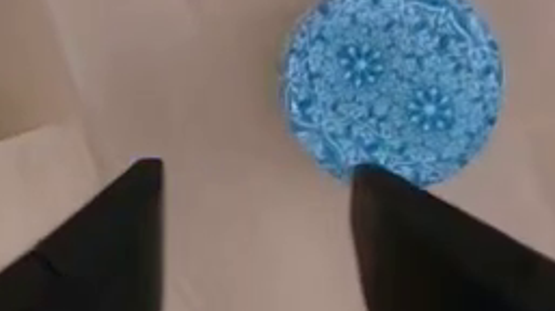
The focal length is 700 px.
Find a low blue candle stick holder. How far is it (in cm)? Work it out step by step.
Location: (396, 78)
Opposite edges: (281, 64), (501, 94)
Span in the image = √((501 - 281)² + (94 - 64)²) = 222 px
Actual span ≈ 6.2 cm
Depth = focal length · actual span / span in the image = 700 · 6.2 / 222 = 19.5 cm
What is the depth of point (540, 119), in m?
0.234
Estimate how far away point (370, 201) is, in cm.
9.7
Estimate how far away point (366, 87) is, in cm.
19.6
